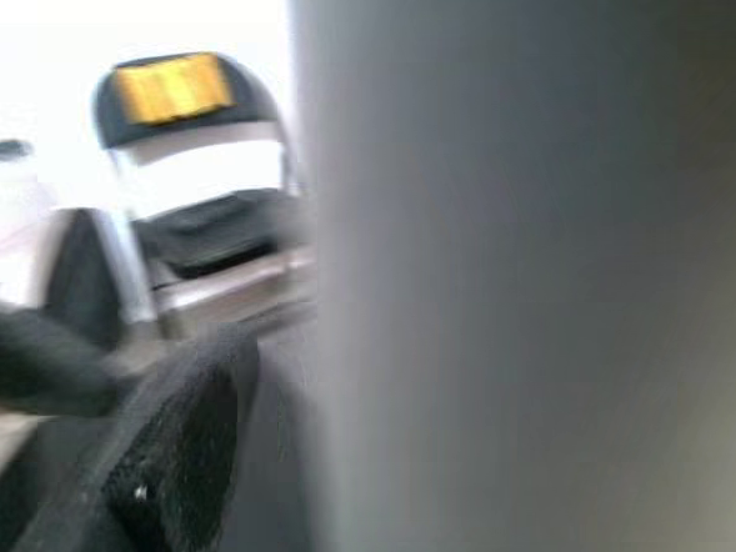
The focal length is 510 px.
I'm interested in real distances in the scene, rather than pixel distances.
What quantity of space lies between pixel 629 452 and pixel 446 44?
54 millimetres

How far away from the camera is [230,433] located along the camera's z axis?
80mm

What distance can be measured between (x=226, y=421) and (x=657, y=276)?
6.3 centimetres

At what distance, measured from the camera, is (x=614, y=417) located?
0.204 ft

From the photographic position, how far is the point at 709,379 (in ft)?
0.203

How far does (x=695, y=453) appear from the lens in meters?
0.066

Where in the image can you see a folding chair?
(196, 170)

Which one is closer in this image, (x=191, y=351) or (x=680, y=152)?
(x=680, y=152)

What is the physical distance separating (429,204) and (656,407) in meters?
0.039

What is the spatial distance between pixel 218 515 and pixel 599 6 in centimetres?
7.7

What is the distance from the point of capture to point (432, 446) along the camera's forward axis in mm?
63

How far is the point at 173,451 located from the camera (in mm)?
61

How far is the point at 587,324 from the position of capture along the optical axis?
0.183 ft

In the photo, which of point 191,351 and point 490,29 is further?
point 191,351

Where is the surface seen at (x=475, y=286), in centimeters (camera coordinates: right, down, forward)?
(1.1, 0.1, 5.1)

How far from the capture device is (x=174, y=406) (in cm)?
6.4

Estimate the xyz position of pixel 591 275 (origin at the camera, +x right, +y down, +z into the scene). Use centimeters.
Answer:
(2.3, 0.0, 5.3)
